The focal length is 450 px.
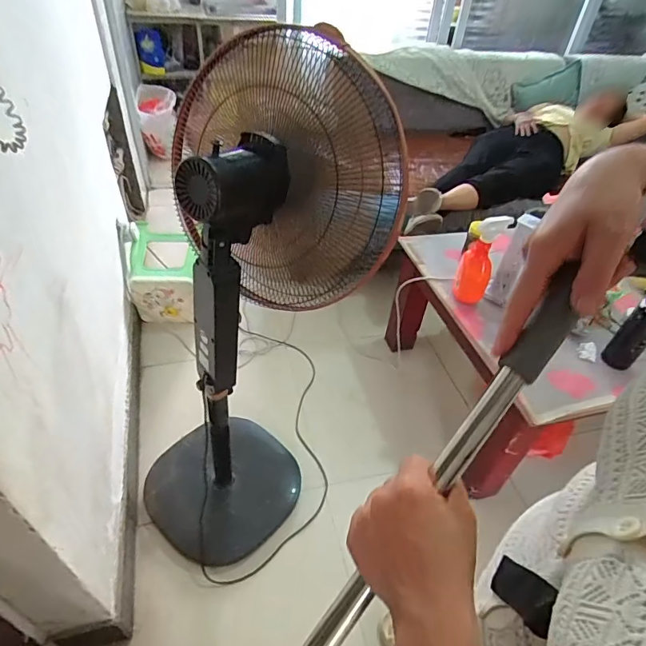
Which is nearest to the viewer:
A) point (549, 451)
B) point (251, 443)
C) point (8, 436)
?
point (8, 436)

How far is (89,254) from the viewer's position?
152.6 centimetres

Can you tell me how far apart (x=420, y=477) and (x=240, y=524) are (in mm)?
1093

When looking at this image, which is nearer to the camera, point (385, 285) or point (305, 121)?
point (305, 121)

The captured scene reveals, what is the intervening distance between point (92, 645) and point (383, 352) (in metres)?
1.32

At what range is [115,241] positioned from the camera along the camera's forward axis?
1.77 metres

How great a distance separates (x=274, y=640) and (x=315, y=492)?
0.40 meters

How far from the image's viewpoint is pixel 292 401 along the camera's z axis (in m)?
1.62

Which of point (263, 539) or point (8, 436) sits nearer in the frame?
point (8, 436)

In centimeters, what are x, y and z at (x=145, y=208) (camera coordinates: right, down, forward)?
(-104.4, -67.6, 265.7)

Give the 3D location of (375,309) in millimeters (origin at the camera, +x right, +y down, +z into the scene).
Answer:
(237, -60, 2042)

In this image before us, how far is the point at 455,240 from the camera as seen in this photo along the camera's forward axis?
1744 mm

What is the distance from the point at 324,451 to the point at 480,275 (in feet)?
2.51

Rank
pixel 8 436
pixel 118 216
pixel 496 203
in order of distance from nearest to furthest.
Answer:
pixel 8 436
pixel 118 216
pixel 496 203

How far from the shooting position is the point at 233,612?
3.731 ft

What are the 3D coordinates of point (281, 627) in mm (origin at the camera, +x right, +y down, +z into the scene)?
(-104, 769, 1139)

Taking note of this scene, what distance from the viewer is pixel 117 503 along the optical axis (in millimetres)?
1159

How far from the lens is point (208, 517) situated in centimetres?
124.3

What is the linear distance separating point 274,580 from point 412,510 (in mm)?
1084

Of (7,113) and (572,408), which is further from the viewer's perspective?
(572,408)

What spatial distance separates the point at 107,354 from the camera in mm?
1301

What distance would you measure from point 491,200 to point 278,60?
70.31 inches

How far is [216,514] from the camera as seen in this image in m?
1.26
